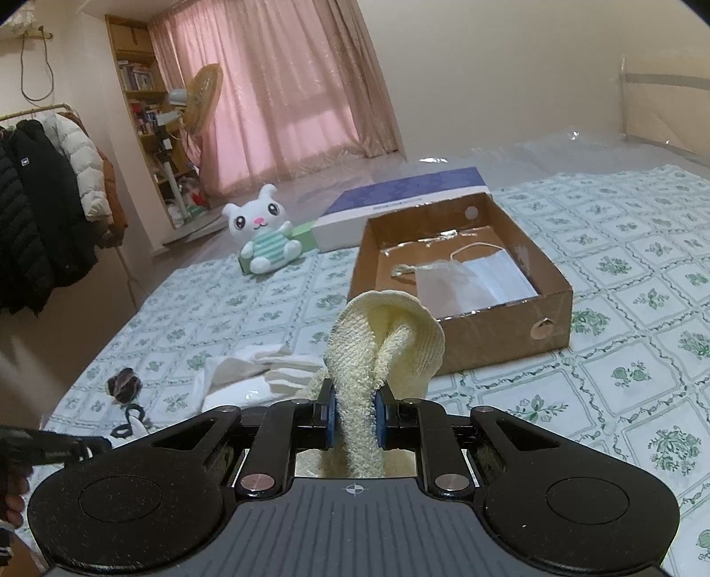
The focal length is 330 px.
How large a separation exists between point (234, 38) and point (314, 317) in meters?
2.294

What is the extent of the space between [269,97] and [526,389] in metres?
2.271

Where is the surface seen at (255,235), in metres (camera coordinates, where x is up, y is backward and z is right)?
(0.144, -0.638, -0.199)

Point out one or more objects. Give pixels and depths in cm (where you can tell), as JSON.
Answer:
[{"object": "pale yellow terry towel", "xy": [386, 329], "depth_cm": 14.7}, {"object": "white face mask", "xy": [493, 275], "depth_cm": 40.4}, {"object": "flat blue-and-white box", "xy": [400, 200]}, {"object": "green floral cover", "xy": [644, 311]}, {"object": "open brown cardboard box", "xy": [488, 337], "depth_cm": 27.6}]

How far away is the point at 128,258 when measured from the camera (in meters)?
1.486

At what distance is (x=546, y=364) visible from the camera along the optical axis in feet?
0.873

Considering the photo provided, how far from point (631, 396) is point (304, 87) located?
2.268 metres

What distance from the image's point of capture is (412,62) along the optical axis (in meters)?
1.115

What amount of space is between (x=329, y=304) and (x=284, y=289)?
0.438ft

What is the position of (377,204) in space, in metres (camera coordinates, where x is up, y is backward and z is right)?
(0.205, -0.647, 0.046)

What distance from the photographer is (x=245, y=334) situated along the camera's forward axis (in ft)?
1.573

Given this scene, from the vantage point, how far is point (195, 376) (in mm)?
419

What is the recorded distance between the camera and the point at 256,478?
6.2cm

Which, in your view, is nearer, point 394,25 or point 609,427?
point 609,427

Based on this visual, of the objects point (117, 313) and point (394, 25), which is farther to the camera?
point (117, 313)

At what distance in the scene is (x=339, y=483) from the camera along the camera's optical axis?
62 mm

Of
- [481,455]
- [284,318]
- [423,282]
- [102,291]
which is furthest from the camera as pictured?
[102,291]

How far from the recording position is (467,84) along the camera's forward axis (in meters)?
1.143
